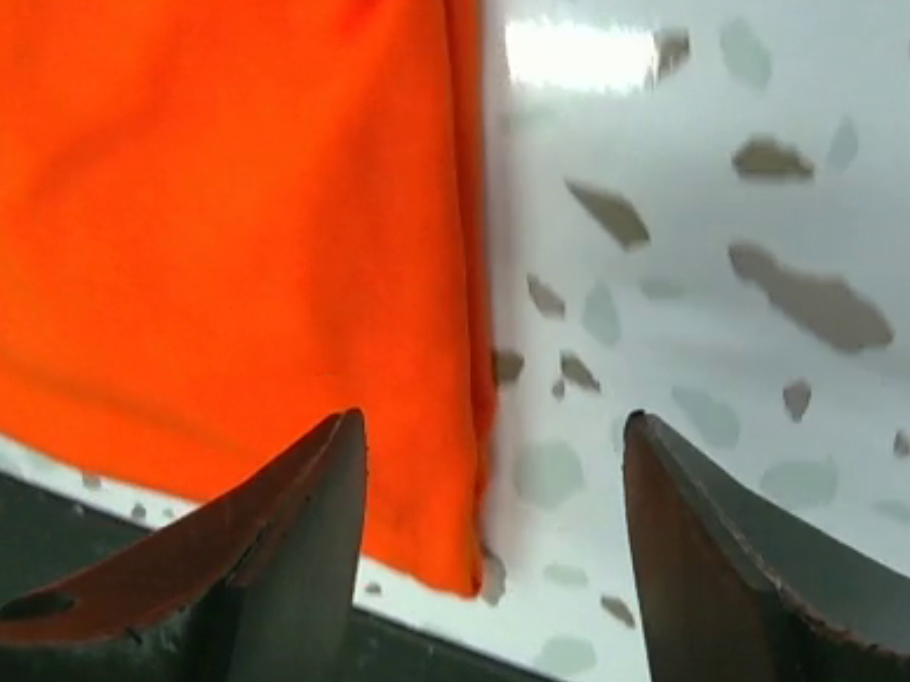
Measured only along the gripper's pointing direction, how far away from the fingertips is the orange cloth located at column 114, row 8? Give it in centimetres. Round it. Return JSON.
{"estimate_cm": 8}
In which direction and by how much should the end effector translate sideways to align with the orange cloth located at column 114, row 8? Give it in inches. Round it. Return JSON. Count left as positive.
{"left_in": 3}
